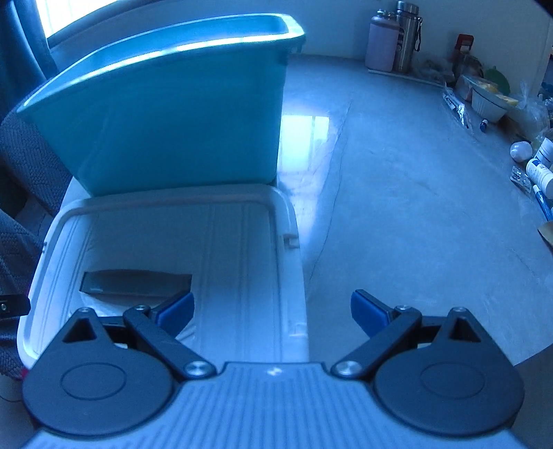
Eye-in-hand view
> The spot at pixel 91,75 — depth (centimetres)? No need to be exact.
about 14 centimetres
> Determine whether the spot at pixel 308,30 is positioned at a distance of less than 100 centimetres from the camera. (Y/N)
Y
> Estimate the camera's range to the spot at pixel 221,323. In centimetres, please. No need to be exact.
about 19 centimetres
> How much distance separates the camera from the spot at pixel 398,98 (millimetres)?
about 463 millimetres
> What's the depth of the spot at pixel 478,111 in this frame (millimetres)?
about 462 millimetres
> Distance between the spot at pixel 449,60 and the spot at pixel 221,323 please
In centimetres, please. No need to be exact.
about 95 centimetres
